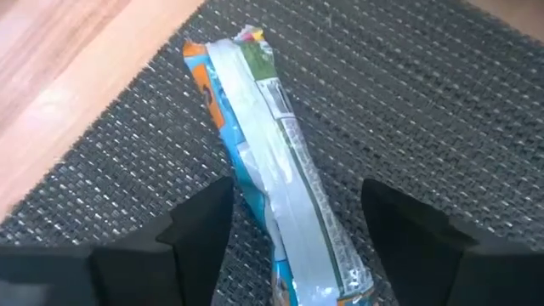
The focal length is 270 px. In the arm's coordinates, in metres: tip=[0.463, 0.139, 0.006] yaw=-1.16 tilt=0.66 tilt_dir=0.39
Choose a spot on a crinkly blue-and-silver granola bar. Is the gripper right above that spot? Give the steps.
Crinkly blue-and-silver granola bar: at (272, 170)
Spot straight below the gripper: (298, 199)
Gap right in the image: about -0.011 m
Gap up in the image: about 0.008 m
Image right, in the arm's axes = (cos(yaw), sin(yaw)) = (cos(-1.16), sin(-1.16)) = (0.399, -0.917)
Image up, in the arm's axes = (-sin(yaw), cos(yaw)) = (0.917, 0.399)
Move = gap right * image right + gap up * image up = -0.011 * (0.399, -0.917) + 0.008 * (0.917, 0.399) = (0.003, 0.013) m
Goal = tip + move = (0.463, 0.139) + (0.003, 0.013) = (0.466, 0.152) m
Length of the move = sqrt(0.003^2 + 0.013^2) = 0.013 m
Lined up (within 0.02 m)? 0.013 < 0.02, so yes
